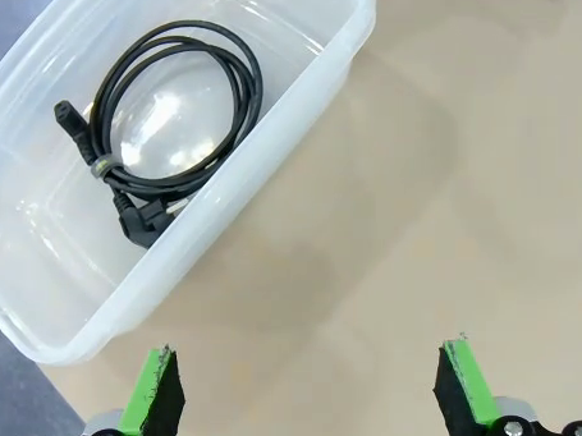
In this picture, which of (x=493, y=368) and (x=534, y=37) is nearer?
(x=493, y=368)

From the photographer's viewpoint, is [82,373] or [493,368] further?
[82,373]

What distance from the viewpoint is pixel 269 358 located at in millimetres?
346

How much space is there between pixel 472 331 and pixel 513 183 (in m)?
0.125

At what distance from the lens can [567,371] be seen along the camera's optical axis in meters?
0.313

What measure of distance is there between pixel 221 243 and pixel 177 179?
0.063 m

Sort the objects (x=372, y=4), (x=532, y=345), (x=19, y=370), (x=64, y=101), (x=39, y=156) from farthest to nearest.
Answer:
1. (x=19, y=370)
2. (x=39, y=156)
3. (x=64, y=101)
4. (x=532, y=345)
5. (x=372, y=4)

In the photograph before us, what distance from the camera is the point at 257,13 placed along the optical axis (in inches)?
15.26

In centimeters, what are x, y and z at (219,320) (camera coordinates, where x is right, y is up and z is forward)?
(-5.7, -8.0, 35.6)

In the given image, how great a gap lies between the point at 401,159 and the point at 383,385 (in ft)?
0.584

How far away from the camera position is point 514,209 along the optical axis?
343 millimetres

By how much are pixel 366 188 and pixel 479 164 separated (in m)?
0.095

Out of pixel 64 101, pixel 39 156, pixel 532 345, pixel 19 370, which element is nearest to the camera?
pixel 532 345

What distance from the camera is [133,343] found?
1.186ft

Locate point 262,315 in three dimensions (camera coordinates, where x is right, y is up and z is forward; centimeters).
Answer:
(-2.2, -7.5, 35.3)

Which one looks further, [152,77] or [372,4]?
[152,77]

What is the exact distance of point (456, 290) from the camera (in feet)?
1.108

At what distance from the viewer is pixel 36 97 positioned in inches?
13.34

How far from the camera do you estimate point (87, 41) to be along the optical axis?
34.7 centimetres

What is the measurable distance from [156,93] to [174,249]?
18.5cm

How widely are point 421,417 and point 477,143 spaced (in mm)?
224

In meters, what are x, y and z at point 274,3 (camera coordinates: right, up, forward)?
(-0.016, 0.186, 0.373)

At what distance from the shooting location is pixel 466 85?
36.8cm
